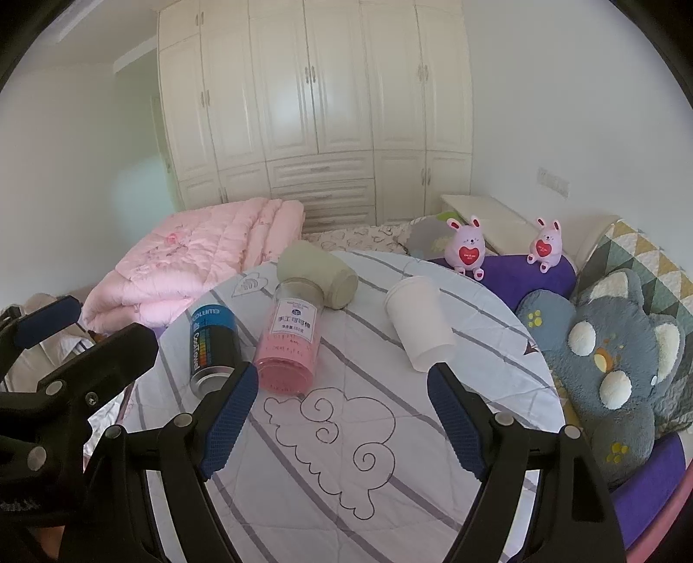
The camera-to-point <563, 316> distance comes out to 0.546 m.
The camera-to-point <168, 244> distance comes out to 1.086 m.
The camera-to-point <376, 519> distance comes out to 0.158 m.
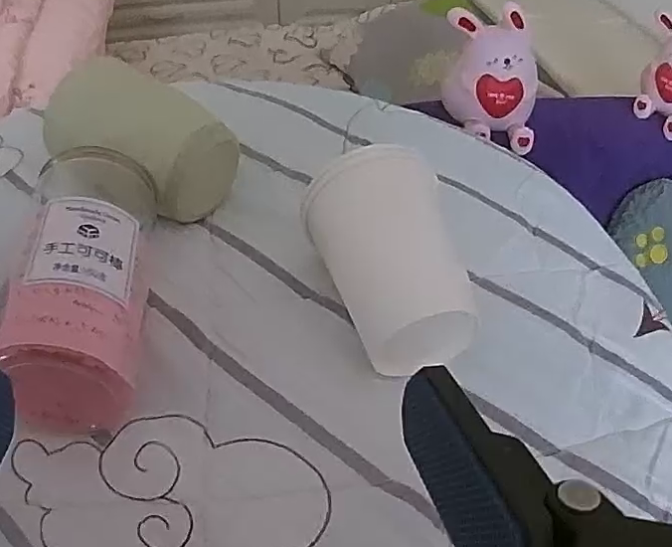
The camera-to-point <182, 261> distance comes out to 0.325 m.
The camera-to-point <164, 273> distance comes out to 0.317 m.
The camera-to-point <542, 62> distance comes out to 1.106 m.
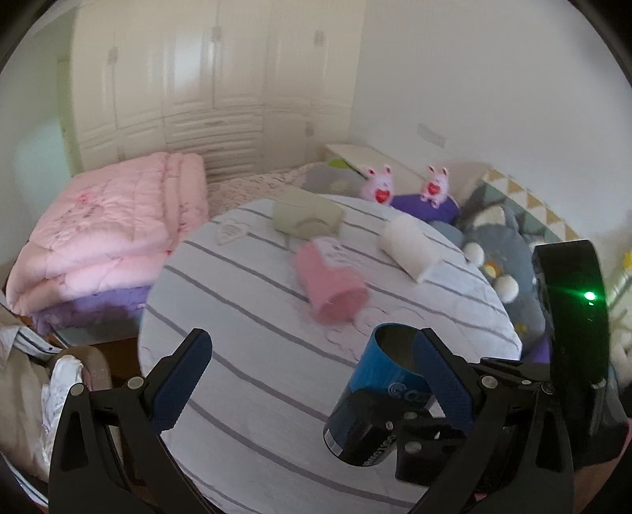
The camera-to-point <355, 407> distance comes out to 0.123 m.
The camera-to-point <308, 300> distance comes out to 0.307 m.
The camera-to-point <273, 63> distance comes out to 1.377 m.
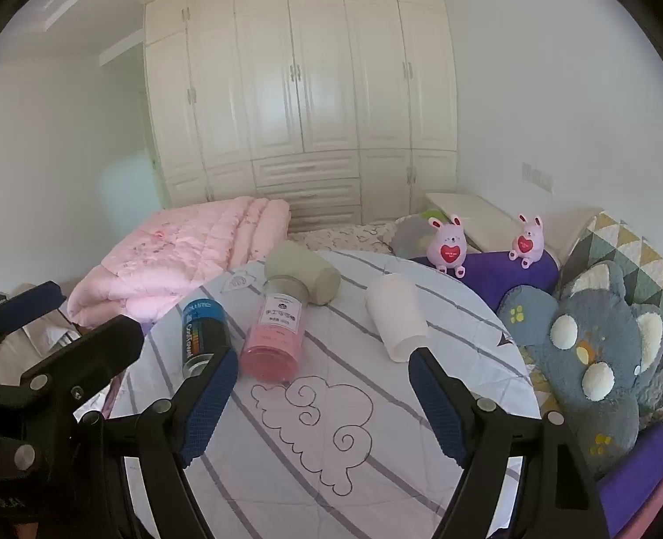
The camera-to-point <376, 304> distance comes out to 0.326 m.
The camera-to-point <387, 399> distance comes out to 0.258 m.
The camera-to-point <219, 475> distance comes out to 0.185 m.
